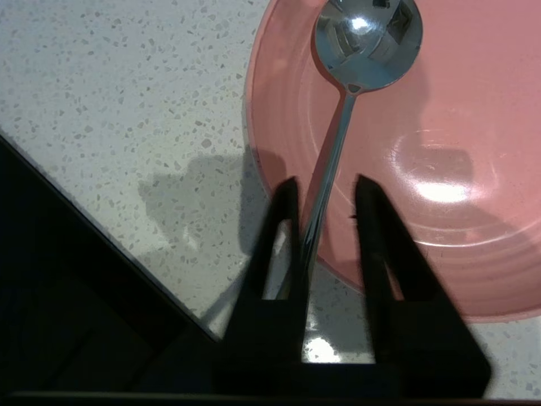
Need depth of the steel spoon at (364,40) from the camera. It's roughly 17.8 cm from the lens.
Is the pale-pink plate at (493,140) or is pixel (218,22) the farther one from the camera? Farther: pixel (218,22)
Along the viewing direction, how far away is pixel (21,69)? 23.4 cm from the camera.
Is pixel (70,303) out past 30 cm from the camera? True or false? False.
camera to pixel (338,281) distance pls 19.8 cm, roughly.
